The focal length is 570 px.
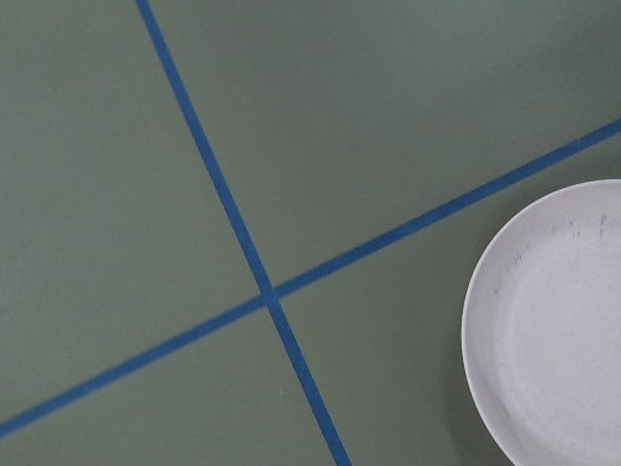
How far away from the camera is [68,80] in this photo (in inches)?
19.68

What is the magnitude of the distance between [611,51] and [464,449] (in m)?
0.333

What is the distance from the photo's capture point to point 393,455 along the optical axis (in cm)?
40.6

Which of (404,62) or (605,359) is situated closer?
(605,359)

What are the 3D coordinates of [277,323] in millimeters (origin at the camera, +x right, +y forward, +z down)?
(-25, 434, 68)

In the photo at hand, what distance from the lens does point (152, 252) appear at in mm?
457

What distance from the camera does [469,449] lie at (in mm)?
403

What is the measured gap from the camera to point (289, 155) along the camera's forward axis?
464 mm

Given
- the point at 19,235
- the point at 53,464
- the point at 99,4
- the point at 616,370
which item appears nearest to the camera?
the point at 616,370

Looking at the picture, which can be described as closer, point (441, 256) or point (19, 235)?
point (441, 256)

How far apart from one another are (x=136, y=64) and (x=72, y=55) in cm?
5.9

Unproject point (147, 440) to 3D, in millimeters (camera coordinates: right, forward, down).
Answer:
(-119, 425, 152)

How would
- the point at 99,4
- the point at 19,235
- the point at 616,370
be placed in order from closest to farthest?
the point at 616,370 → the point at 19,235 → the point at 99,4

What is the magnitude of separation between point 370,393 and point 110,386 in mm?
195

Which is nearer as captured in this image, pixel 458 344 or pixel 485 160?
pixel 458 344

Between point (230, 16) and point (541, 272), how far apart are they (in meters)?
0.331

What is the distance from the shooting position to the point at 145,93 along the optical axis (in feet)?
1.607

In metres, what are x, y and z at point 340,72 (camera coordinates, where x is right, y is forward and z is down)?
(0.025, 0.476, -0.133)

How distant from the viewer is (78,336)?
44.7cm

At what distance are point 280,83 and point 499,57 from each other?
0.592 ft

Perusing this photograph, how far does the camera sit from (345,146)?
461 millimetres

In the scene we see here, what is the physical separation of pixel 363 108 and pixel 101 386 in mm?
297

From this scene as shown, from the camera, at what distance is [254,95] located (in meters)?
0.479
